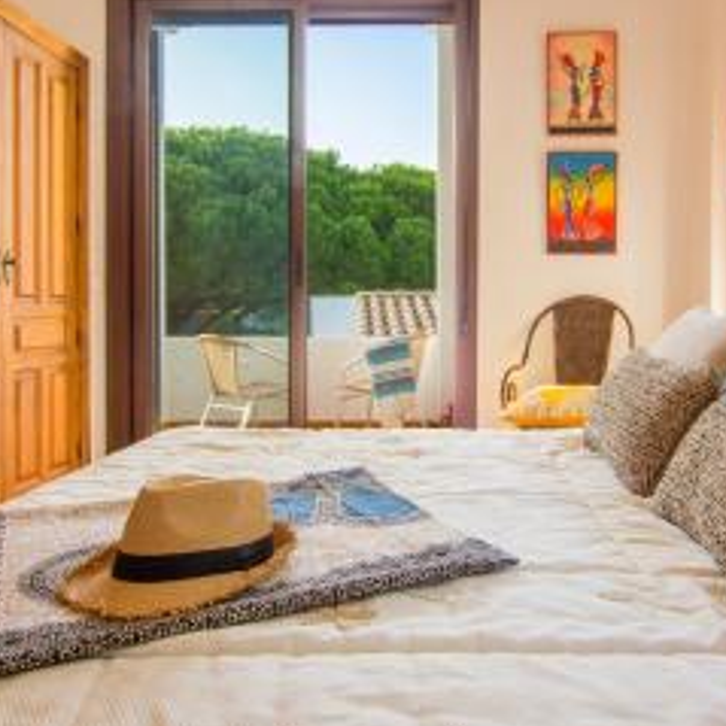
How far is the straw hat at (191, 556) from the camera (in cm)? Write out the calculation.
Opposite edges: (58, 588), (295, 540)
Actual span ≈ 31.1 cm
Apparent span = √((295 − 58)² + (588 − 540)²) = 242 px
Focal length ≈ 850 px
Depth = focal length × actual span ÷ apparent span = 850 × 31.1 ÷ 242 = 109.2 cm
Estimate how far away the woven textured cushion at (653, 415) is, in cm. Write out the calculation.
Opposite edges: (702, 368), (624, 486)
Actual span ≈ 29.4 cm
Apparent span = √((702 − 624)² + (486 − 368)²) = 141 px
Depth = focal length × actual span ÷ apparent span = 850 × 29.4 ÷ 141 = 177.2 cm
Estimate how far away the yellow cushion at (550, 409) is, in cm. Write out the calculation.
Opposite edges: (504, 407), (593, 405)
Actual span ≈ 34.5 cm
Apparent span = √((593 − 504)² + (407 − 405)²) = 89 px
Depth = focal length × actual span ÷ apparent span = 850 × 34.5 ÷ 89 = 329.5 cm
